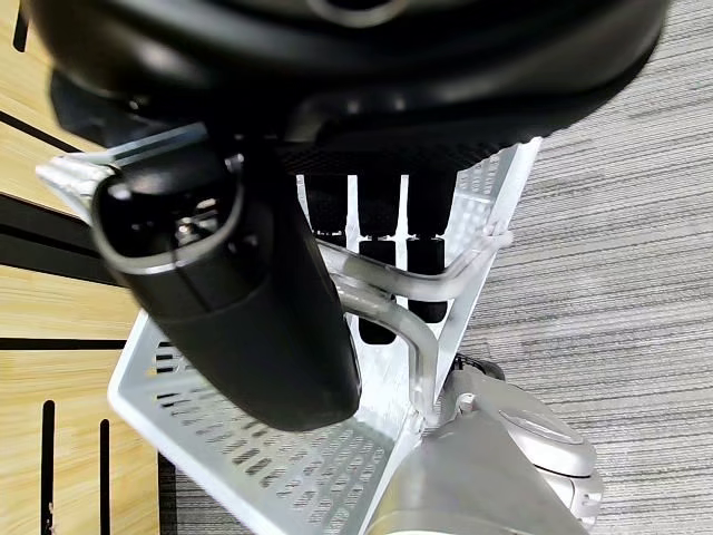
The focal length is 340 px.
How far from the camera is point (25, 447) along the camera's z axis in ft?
1.407

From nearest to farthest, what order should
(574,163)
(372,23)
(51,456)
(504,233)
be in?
1. (372,23)
2. (504,233)
3. (51,456)
4. (574,163)

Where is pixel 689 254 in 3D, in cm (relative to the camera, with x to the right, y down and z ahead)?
(52.3, -3.8, 52.1)

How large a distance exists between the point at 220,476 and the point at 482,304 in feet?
1.575

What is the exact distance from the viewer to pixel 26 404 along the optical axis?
442 millimetres

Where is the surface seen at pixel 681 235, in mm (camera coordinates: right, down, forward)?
(517, -68, 528)

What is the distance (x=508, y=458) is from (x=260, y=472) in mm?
210

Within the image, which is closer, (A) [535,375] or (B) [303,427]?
(B) [303,427]

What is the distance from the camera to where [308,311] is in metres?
0.066

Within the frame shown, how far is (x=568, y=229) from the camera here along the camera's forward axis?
57.6cm

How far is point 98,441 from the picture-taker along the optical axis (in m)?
0.523

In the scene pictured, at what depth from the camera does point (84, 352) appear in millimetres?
530

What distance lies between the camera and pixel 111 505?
0.519 metres

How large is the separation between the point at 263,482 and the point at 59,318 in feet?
1.475

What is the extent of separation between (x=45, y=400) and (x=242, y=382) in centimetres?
58.5

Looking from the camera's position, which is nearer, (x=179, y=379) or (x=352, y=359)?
(x=352, y=359)

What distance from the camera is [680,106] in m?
0.558

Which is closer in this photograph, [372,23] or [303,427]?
[372,23]

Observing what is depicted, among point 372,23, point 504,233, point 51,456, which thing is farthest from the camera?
point 51,456

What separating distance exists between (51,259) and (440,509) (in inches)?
24.66

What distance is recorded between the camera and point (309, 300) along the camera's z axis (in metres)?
0.066

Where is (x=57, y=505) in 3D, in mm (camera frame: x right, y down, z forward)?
(-406, 309, 449)

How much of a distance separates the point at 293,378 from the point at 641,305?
0.650m
